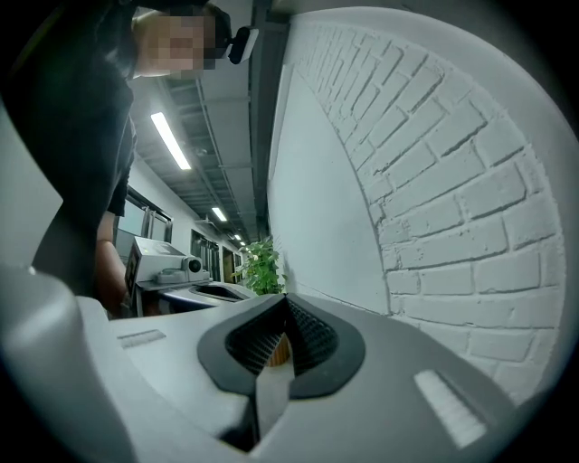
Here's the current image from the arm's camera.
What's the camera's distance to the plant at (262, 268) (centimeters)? 139.5 cm
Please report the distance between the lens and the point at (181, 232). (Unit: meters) 3.246 m
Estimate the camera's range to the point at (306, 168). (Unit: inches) 31.7 in
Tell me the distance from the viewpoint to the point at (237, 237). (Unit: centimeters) 538.5 cm
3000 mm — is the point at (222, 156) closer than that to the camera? yes
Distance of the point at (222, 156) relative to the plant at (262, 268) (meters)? 1.995 m
